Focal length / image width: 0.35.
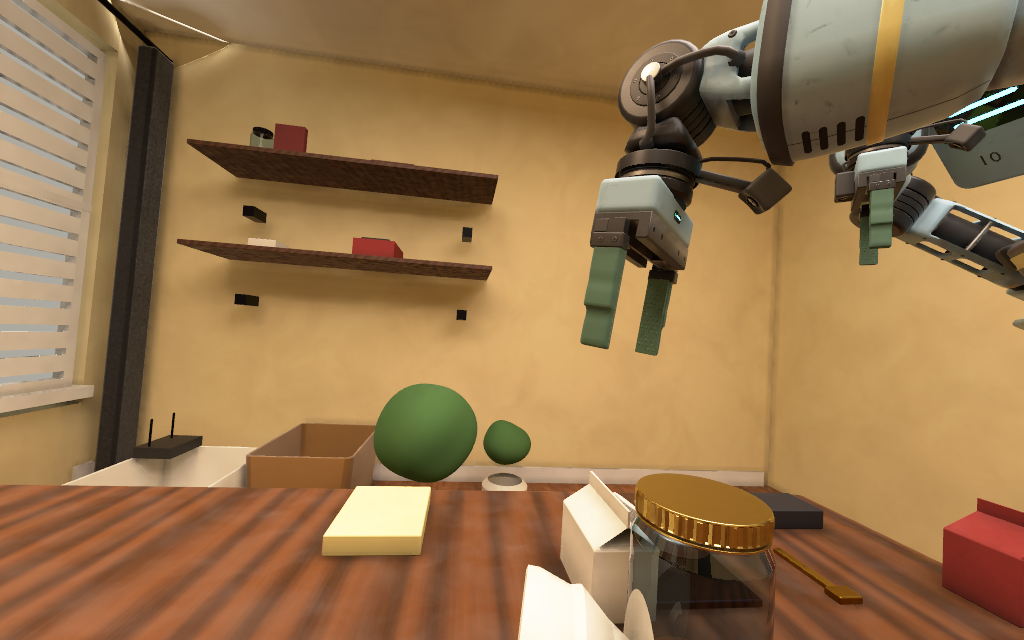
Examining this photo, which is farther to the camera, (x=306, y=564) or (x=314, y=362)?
(x=314, y=362)

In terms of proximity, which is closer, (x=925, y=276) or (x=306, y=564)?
(x=306, y=564)

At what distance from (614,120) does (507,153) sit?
81.9 centimetres

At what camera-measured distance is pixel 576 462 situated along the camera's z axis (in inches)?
104.03

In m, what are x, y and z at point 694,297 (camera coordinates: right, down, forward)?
(1.320, -0.163, 2.790)

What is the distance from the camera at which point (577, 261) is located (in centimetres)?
268.4

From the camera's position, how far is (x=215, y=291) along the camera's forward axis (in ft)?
7.80

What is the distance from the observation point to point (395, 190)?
2422mm

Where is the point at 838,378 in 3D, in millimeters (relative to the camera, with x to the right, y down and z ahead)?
(1990, 357, 2351)

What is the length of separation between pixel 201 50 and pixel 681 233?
10.993 ft

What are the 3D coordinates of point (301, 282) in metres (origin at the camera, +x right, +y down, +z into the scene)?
(-1.335, -0.238, 2.445)

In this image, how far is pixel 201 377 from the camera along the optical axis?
235.5 centimetres

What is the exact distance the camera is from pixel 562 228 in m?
2.68

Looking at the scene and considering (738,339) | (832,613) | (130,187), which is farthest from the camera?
(738,339)

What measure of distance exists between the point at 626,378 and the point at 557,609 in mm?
2614

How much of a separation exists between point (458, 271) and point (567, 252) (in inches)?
33.21

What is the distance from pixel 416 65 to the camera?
2.53 metres

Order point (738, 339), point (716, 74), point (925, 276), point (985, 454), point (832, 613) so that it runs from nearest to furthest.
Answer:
point (716, 74) → point (832, 613) → point (985, 454) → point (925, 276) → point (738, 339)

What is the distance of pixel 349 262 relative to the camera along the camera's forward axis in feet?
7.11

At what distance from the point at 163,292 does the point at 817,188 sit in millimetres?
4230

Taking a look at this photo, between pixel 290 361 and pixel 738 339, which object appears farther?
pixel 738 339

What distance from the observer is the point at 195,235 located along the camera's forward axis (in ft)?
7.79

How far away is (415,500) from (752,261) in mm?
3110
